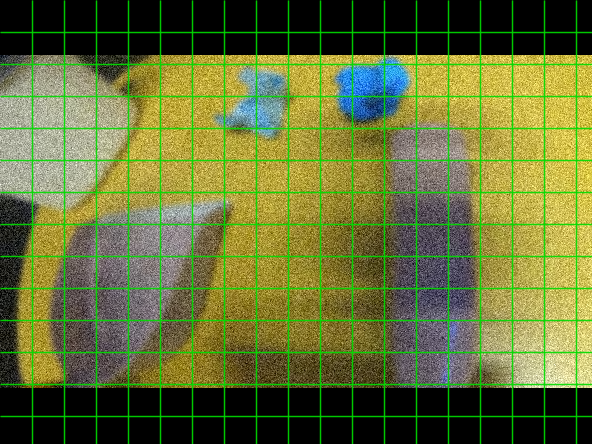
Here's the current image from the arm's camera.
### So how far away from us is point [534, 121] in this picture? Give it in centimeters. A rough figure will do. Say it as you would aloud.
sixteen centimetres

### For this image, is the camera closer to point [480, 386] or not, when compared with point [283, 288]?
yes

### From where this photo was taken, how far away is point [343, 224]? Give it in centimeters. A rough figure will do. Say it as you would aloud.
nineteen centimetres

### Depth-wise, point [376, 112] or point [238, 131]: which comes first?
point [376, 112]

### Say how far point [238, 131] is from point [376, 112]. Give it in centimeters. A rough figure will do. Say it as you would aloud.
twelve centimetres

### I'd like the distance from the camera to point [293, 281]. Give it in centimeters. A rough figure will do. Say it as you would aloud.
nineteen centimetres

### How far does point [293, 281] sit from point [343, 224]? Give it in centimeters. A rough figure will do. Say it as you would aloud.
five centimetres

